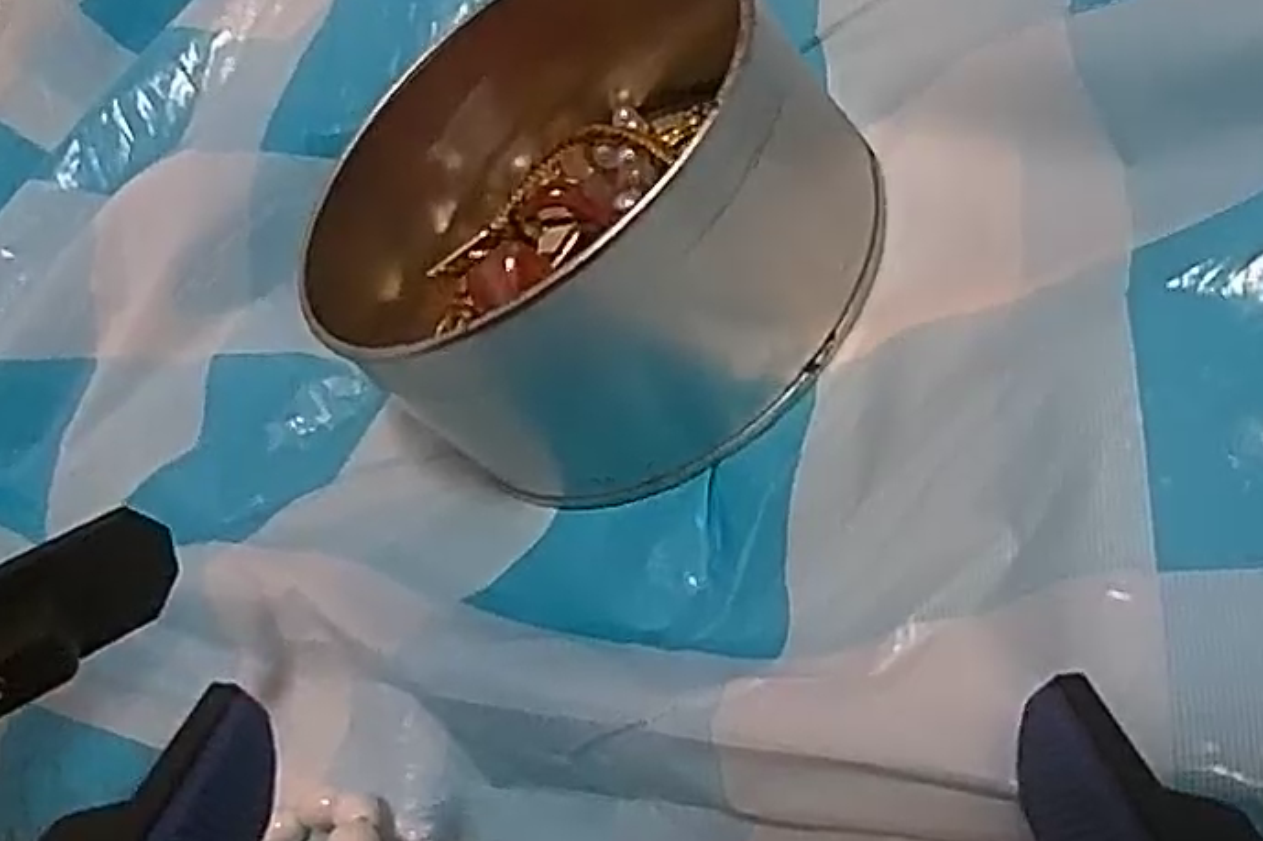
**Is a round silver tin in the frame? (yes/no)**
yes

